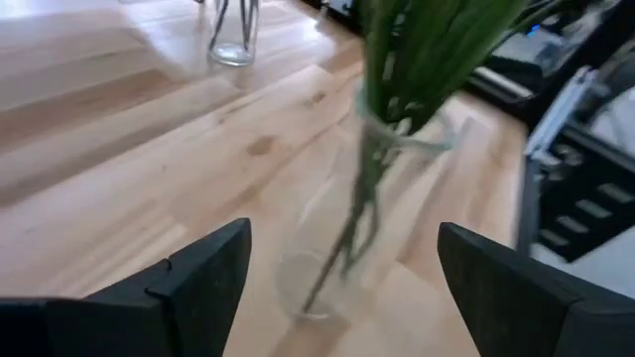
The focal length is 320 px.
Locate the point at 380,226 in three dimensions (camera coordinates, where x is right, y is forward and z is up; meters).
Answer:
(0.053, 0.281, -0.040)

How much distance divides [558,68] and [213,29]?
0.52 meters

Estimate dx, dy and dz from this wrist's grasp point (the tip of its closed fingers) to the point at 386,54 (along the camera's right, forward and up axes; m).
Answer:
(0.013, 0.003, 0.064)

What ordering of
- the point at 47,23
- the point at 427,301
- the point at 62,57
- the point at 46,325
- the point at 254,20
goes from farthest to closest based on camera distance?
1. the point at 254,20
2. the point at 47,23
3. the point at 62,57
4. the point at 427,301
5. the point at 46,325

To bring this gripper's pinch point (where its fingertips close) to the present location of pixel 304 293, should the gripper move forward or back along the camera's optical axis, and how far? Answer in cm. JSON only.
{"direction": "forward", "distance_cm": 10.8}

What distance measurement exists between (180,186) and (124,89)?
0.436ft

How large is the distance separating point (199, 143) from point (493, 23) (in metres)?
0.24

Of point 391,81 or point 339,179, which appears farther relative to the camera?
point 339,179

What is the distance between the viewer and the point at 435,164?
1.232 ft

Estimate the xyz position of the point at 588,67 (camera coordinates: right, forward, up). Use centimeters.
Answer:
(39.4, 46.5, 16.6)

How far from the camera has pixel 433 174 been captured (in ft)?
1.19

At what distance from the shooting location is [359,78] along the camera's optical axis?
0.47 m

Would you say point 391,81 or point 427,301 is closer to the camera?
point 391,81

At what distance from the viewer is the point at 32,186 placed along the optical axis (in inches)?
8.25

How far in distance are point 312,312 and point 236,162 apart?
0.14 m

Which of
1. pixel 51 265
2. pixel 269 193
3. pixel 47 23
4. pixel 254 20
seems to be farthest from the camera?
pixel 254 20

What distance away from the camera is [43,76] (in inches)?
11.07

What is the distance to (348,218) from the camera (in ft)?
0.56

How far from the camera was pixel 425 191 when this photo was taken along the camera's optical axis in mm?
334

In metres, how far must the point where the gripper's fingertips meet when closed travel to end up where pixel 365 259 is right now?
0.15

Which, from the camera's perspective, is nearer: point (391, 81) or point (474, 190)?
point (391, 81)

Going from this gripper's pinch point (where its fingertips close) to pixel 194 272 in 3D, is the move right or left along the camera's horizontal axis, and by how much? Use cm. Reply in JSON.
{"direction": "left", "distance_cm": 3.7}

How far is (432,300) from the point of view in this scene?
9.62 inches

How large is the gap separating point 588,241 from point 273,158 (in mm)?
598

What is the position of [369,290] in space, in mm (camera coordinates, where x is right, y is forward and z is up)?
(36, 235, -80)

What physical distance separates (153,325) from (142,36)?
417mm

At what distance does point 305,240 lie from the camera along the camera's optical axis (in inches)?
9.74
